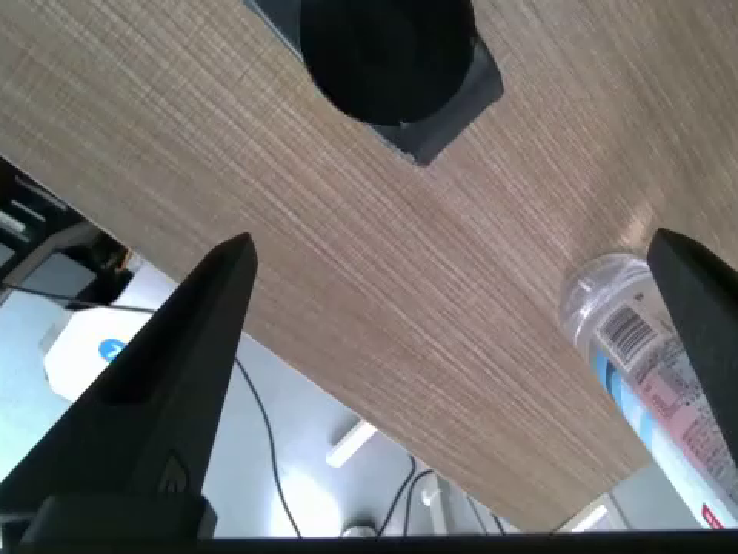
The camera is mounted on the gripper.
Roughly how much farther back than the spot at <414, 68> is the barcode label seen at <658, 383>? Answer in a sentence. How much farther the barcode label seen at <658, 383> is than the spot at <414, 68> from the camera: 3.6in.
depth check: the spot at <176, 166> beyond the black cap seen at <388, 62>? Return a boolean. True
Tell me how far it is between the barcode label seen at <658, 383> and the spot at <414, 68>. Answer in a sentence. In the real scene, the barcode label seen at <658, 383> and the spot at <414, 68> are separated by 6.0in, point to point.
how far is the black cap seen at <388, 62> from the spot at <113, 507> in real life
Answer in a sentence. Between the spot at <113, 507> and the black cap seen at <388, 62>, the distance is 2.9in.
